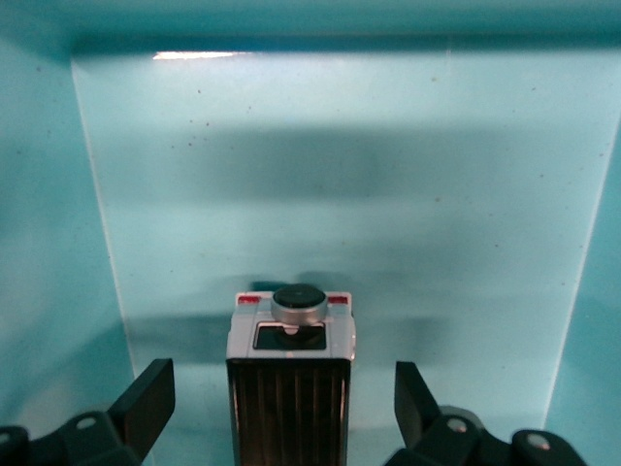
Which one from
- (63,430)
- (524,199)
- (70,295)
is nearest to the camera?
(63,430)

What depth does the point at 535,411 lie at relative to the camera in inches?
7.94

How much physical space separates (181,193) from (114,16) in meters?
0.067

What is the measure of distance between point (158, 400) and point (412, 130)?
0.142m

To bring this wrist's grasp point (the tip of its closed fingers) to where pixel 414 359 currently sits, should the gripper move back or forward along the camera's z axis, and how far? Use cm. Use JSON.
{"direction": "forward", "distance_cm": 2.6}

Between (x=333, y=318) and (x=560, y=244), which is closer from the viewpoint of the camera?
(x=333, y=318)

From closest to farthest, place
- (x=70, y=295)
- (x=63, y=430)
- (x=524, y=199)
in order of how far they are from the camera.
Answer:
(x=63, y=430), (x=70, y=295), (x=524, y=199)

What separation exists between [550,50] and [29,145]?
192mm

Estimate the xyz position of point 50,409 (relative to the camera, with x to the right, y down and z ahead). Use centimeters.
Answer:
(-9.4, 6.2, 13.3)

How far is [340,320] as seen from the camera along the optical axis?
142 mm

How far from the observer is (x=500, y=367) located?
0.630 feet

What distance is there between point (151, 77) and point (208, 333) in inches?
4.57

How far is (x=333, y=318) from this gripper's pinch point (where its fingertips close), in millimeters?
39

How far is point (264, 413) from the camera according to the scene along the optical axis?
5.24 inches

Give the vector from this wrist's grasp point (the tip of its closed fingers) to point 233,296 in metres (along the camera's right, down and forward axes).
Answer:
(-0.026, -0.031, 0.012)

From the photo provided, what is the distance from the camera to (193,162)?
15.6 cm

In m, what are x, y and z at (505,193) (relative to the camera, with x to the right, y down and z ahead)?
(0.084, -0.018, 0.163)

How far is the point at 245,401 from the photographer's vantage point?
0.431ft

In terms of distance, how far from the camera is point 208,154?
15.5cm

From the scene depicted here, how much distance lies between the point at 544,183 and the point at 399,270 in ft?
0.239

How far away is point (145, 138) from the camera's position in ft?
0.498

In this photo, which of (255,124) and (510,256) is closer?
(255,124)

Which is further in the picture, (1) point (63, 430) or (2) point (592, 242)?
(2) point (592, 242)

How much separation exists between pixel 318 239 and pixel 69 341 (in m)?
0.106

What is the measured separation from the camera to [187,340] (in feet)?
0.601

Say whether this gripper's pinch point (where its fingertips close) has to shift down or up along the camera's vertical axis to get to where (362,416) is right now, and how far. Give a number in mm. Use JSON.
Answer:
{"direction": "down", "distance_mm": 38}

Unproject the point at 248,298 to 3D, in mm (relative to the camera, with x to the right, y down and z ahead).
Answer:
(-27, 27, 156)
